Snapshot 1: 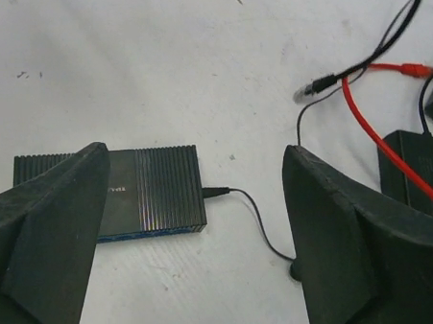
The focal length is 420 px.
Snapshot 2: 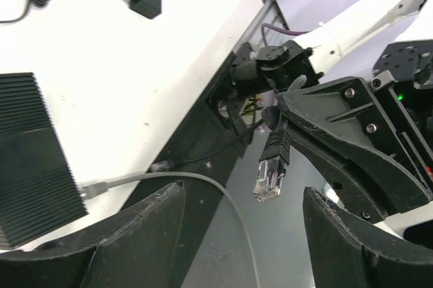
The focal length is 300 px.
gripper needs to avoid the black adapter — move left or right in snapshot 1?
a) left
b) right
a
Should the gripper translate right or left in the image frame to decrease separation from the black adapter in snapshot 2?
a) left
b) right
a
